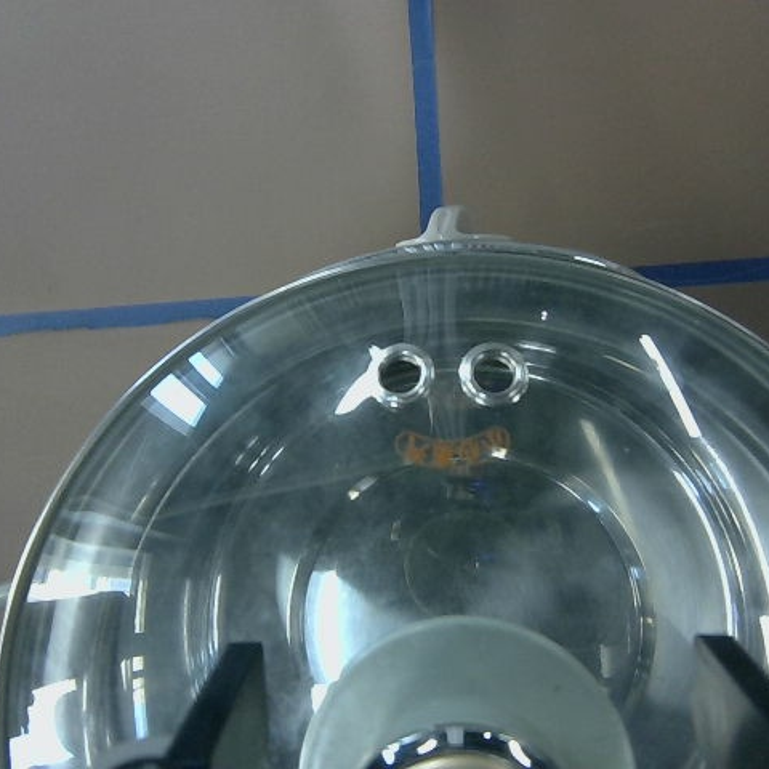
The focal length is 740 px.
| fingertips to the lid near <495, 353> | 3.0 inches |
